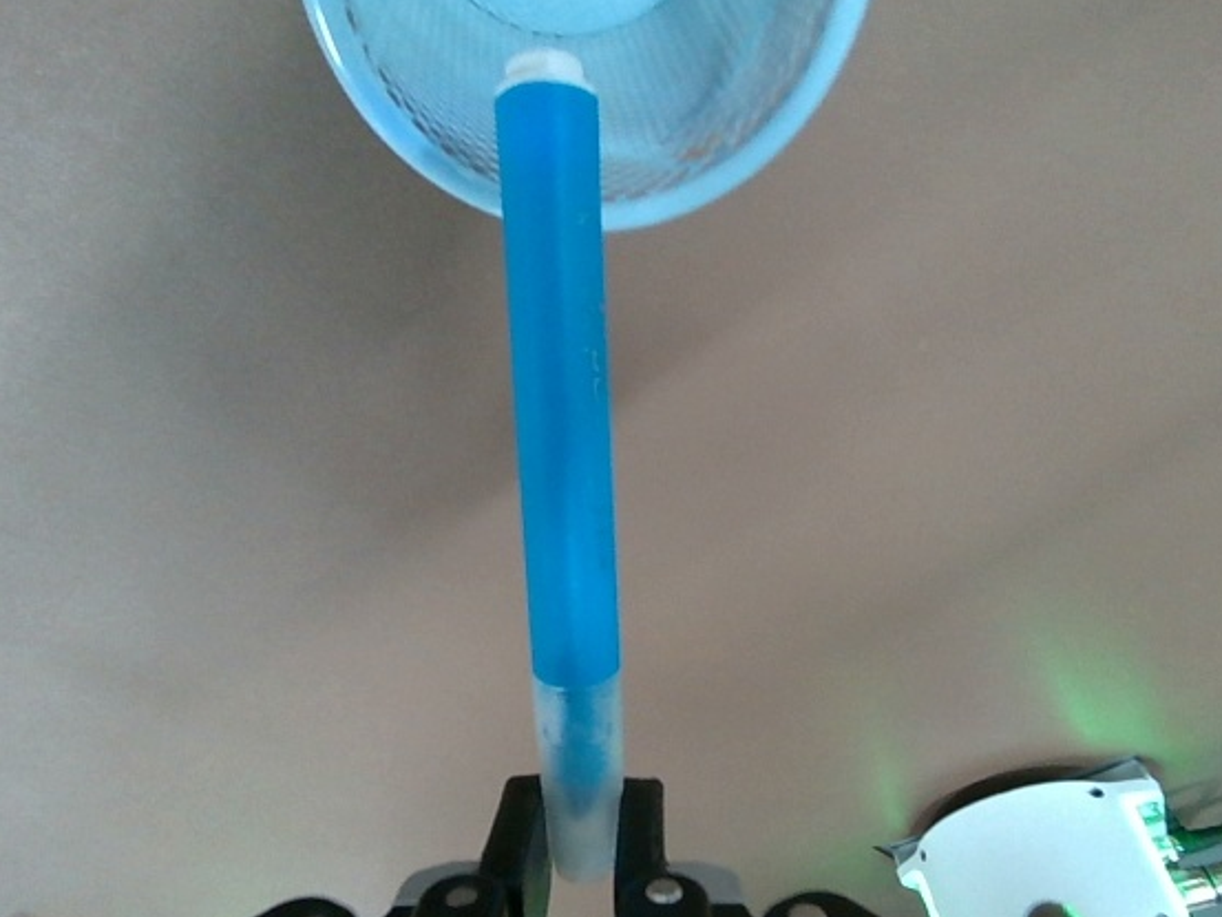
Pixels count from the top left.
Q1. Depth estimate for the blue marker, please.
A1. 12.1 cm

Q2. Longest side of the blue marker — how long?
A2. 13.1 cm

Q3. To pick up the blue marker, how wide is it across?
A3. 1.4 cm

